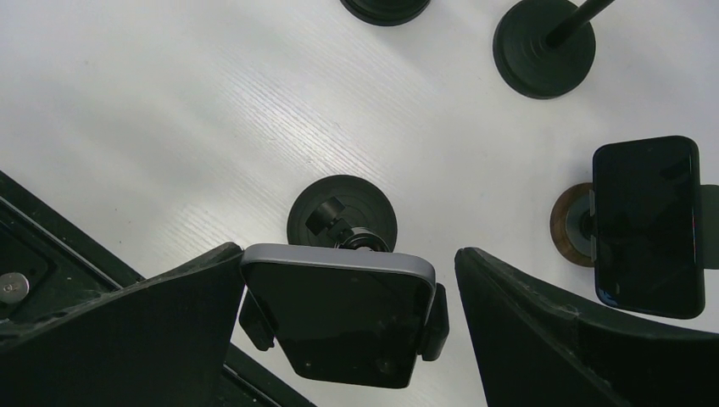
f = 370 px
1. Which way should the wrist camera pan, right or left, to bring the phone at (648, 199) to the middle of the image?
right
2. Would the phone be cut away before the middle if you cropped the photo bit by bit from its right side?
yes
